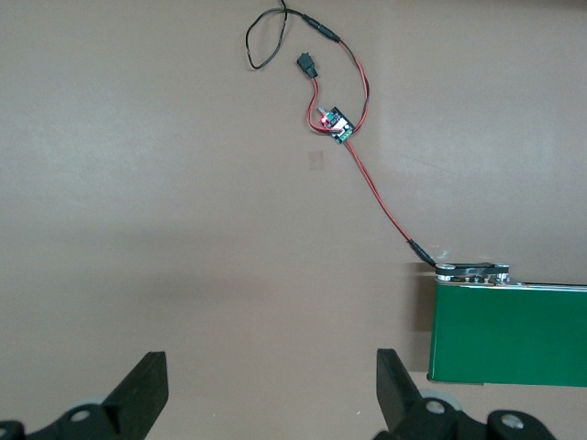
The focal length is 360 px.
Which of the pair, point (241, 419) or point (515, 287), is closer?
point (515, 287)

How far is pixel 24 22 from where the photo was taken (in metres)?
0.549

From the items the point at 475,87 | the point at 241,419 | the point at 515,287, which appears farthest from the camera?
the point at 241,419

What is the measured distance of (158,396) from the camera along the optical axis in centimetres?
14.1

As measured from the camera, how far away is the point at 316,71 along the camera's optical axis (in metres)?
0.554

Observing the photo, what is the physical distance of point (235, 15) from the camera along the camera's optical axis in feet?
1.793

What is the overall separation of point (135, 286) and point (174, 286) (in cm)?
6.7

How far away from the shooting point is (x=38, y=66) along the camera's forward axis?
0.555m

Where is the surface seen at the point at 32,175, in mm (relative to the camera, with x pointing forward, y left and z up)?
(574, 430, 79)

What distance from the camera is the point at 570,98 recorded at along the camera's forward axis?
0.553m

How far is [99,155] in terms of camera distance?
57.0cm

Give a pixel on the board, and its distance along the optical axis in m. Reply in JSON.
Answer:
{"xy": [334, 124], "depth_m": 0.554}

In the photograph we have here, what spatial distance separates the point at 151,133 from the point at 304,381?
485mm

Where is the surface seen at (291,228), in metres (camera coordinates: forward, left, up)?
(0.581, 0.008, -0.008)

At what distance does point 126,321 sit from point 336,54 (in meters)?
0.557

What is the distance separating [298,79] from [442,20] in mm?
239

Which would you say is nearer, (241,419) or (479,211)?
(479,211)

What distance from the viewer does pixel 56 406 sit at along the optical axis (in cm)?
61.6
